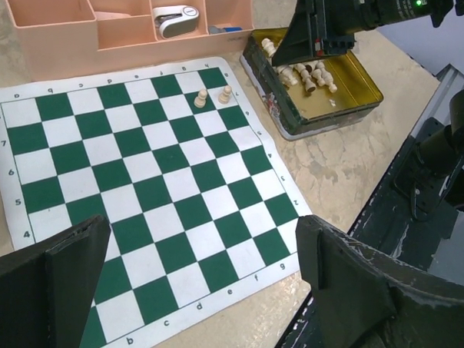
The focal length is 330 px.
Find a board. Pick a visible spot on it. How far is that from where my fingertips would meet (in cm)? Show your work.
Where the fingertips would meet: pixel (206, 222), depth ≈ 14.8 cm
Board: pixel (107, 146), depth ≈ 39.8 cm
Forward = object depth - fingertip depth = 39.8 - 14.8 = 25.0 cm
Right of the fingertips ≈ -13.3 cm
Down from the fingertips ≈ -5.0 cm
Total distance = sqrt(forward^2 + right^2 + down^2) = sqrt(25.0^2 + (-13.3)^2 + (-5.0)^2) = 28.8 cm
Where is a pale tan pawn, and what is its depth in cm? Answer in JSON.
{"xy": [199, 101], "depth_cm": 46.1}
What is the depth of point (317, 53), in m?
0.407
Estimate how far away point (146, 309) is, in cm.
33.0
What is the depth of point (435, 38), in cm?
68.6
